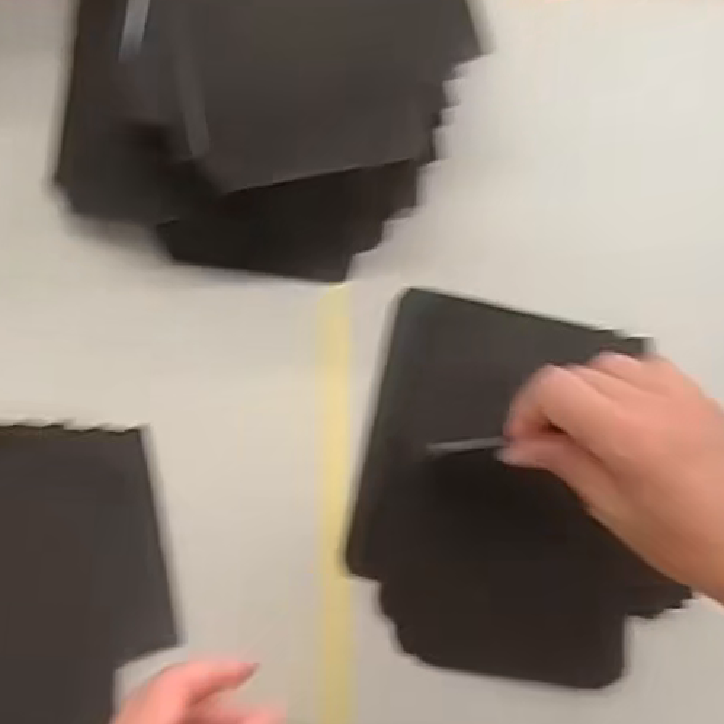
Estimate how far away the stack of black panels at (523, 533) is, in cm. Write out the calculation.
Opposite edges: (513, 308), (513, 681)
Actual size ≈ 21.4 cm
Size in the image = 681 − 308 = 373 px
Focal length ≈ 920 px
Distance from the camera = focal length × actual size ÷ size in the image = 920 × 21.4 ÷ 373 = 52.8 cm
